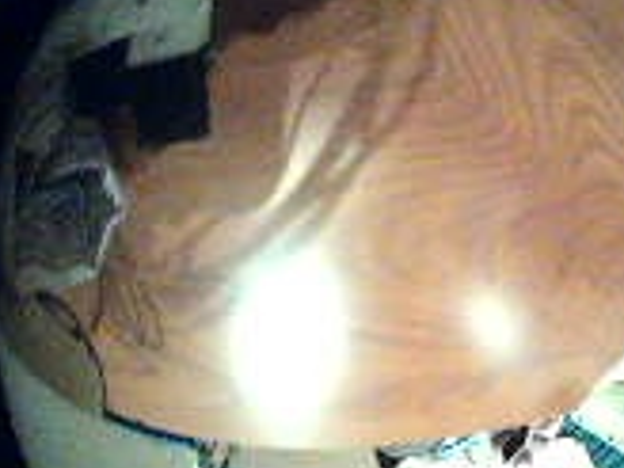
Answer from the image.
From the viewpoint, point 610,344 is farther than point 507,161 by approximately 6.1 cm.
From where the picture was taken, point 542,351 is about 16.7 cm away.
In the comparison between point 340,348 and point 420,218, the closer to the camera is point 420,218.
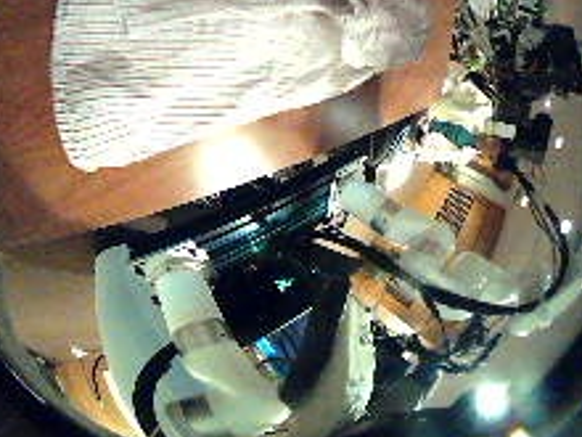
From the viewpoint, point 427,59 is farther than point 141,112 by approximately 24.9 cm.
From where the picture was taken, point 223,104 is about 15.1 cm away.
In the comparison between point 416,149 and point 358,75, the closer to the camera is point 358,75.
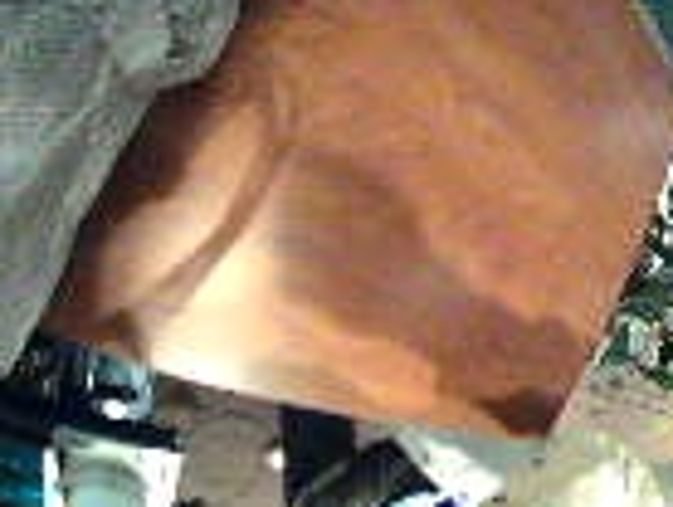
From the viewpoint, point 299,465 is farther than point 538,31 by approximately 36.9 cm.
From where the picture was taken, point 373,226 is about 30.0 cm away.
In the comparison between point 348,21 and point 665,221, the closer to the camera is point 348,21.
